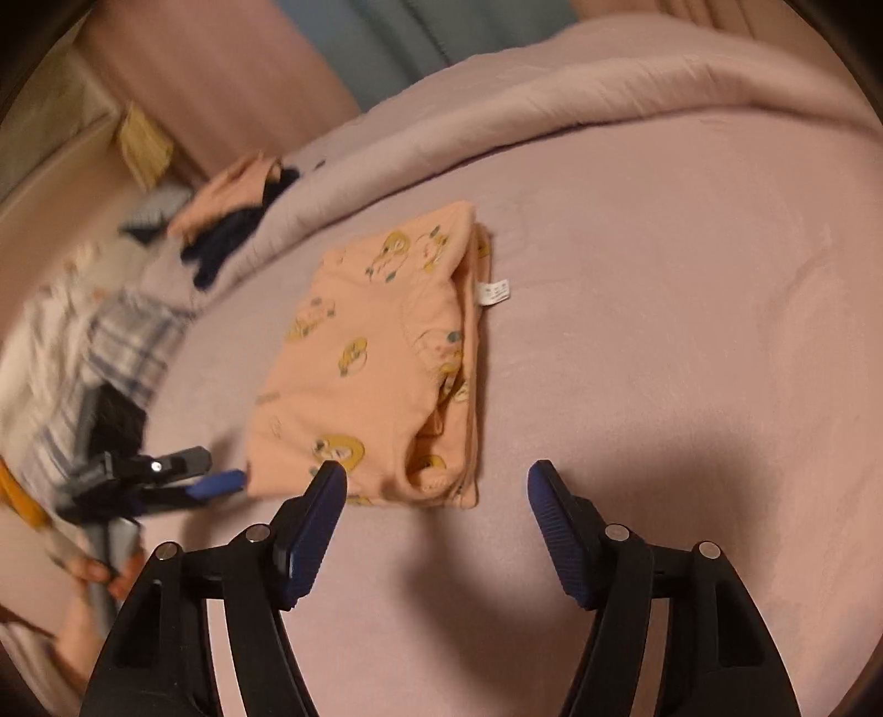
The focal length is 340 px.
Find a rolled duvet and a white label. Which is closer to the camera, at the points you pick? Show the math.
Rolled duvet: at (552, 100), depth ≈ 19.5 cm
White label: at (493, 291), depth ≈ 15.9 cm
Comparison: 15.9 < 19.5
Answer: white label
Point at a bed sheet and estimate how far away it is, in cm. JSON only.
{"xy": [690, 331], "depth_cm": 10.3}
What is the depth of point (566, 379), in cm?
12.0
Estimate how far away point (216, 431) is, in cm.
23.9
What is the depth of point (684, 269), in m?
0.114
